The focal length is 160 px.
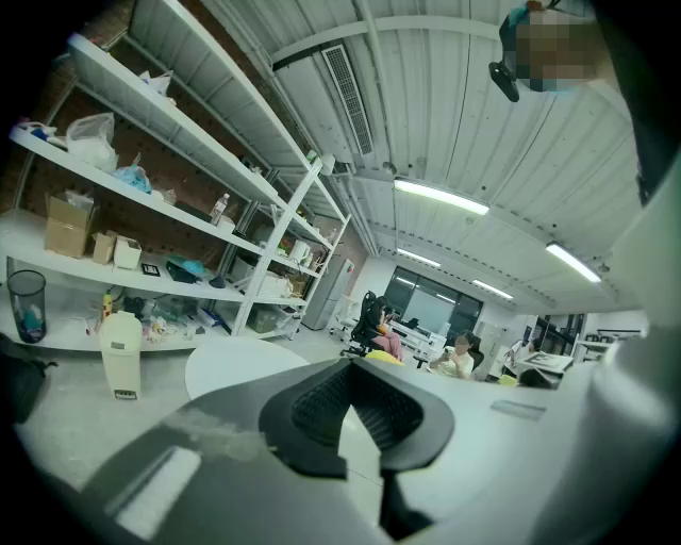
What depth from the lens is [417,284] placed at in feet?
16.520

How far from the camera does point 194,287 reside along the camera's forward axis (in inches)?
31.93

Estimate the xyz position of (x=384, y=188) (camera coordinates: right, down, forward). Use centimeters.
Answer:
(70.7, -149.6, 252.1)

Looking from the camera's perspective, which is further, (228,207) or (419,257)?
(419,257)

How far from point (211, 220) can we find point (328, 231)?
7.466 ft

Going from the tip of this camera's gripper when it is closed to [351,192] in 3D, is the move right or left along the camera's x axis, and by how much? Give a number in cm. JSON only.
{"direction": "right", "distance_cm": 12.2}

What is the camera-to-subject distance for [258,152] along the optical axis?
1.230 m

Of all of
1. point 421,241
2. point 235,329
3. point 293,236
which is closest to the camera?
point 235,329

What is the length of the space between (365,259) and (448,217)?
3190 millimetres

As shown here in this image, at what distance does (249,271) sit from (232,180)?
0.827 m

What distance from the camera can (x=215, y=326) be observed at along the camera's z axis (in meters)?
1.147

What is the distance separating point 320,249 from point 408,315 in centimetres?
375.8

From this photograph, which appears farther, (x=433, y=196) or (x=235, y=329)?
(x=433, y=196)

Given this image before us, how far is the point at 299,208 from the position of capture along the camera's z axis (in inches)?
82.46

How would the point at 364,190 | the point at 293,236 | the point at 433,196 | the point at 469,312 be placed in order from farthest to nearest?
the point at 469,312 > the point at 364,190 > the point at 293,236 > the point at 433,196

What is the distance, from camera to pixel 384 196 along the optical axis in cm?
272.4

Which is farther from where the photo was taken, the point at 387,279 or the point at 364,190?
the point at 387,279

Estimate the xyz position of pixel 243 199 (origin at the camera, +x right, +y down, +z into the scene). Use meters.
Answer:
(-1.019, -0.776, 1.389)

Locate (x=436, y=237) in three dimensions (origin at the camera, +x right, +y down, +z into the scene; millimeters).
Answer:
(2032, -829, 3173)

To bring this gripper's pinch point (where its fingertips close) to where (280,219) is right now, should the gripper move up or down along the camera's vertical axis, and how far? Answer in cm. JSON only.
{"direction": "up", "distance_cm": 50.9}

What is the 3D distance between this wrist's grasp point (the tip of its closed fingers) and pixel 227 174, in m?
1.431

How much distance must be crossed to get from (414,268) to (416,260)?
0.371 metres

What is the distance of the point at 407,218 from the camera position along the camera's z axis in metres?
3.092

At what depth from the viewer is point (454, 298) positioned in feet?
15.232

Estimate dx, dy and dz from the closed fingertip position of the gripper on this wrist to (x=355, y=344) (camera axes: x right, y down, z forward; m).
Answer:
(0.231, 1.269, 2.845)

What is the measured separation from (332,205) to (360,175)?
961 mm

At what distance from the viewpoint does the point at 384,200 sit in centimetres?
284.7
